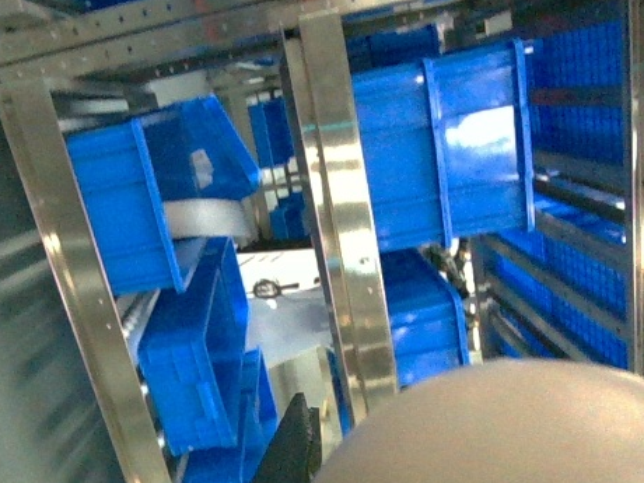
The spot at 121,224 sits 108.7 cm from the camera.
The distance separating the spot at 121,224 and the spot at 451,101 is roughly 65.9 cm.
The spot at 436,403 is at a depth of 8.1 cm.
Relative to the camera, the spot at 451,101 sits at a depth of 103.0 cm.
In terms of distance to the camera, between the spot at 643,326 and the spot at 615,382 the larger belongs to the spot at 643,326.
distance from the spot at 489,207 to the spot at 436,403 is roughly 105.9 cm
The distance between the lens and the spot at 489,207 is 109.3 cm.
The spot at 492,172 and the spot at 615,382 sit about 104.1 cm from each other.
